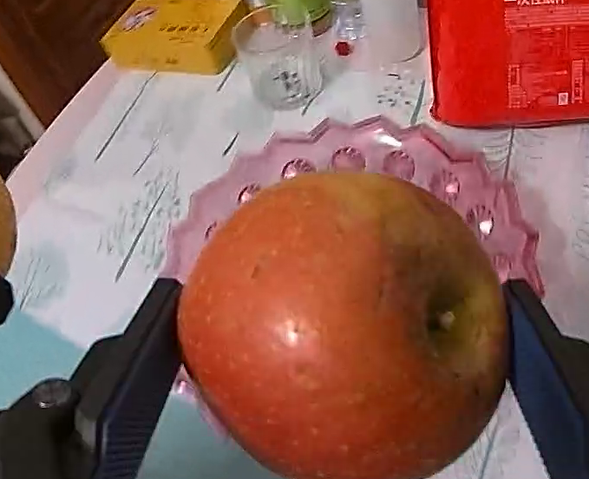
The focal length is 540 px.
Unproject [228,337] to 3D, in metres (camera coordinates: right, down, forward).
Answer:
(-0.012, 0.017, 0.092)

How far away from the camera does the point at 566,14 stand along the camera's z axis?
369 mm

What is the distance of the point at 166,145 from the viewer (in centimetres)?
57.0

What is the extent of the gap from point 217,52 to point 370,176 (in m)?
0.547

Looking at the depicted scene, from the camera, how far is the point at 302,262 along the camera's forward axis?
89 mm

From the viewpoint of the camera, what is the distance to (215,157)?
541 millimetres

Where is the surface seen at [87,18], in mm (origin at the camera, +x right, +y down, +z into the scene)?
(-647, -642, 1426)

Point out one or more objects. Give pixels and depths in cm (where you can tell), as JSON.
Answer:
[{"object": "pink glass bowl", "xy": [390, 155]}, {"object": "red apple", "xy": [343, 329], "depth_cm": 8.4}]

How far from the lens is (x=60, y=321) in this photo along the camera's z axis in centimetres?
47.9

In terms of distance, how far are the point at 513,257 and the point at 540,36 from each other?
0.195m

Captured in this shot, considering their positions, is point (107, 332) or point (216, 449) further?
point (107, 332)

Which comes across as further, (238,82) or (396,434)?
(238,82)

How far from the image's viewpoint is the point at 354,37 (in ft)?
1.912

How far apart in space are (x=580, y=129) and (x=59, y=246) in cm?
54.3

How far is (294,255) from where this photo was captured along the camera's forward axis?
9.0 centimetres

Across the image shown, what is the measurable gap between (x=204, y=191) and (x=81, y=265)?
17.7 centimetres

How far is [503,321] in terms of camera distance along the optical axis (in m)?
0.099

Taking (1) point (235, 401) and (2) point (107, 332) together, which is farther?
(2) point (107, 332)
